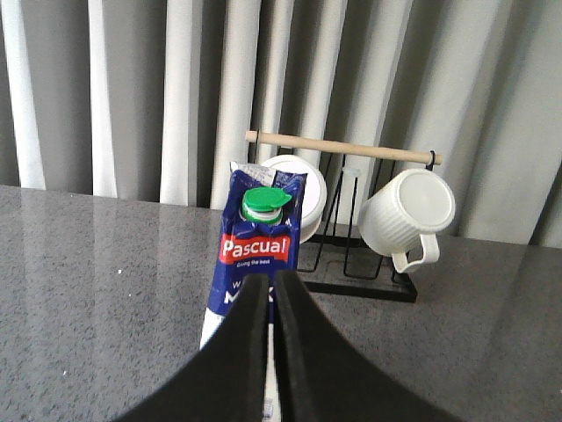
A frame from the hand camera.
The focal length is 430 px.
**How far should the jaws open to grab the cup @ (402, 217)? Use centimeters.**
~11.7 cm.

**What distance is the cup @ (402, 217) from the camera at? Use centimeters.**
~46.1 cm.

